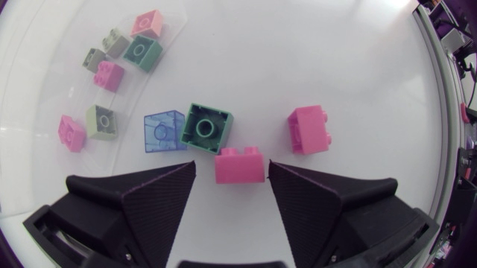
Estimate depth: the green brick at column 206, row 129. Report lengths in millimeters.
129 millimeters
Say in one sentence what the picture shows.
A black gripper is working among colourful toy bricks on a white surface, next to a clear container with more bricks.
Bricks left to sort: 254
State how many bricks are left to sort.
254 bricks
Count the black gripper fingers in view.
There are two black gripper fingers.
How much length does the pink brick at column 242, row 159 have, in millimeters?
31 millimeters
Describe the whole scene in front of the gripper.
A black two-fingered gripper is over a white surface, with a pink toy brick between its fingertips. A green brick, a translucent blue brick and another pink brick are nearby. On the left, a clear container has several more bricks in pink, green and other shades.
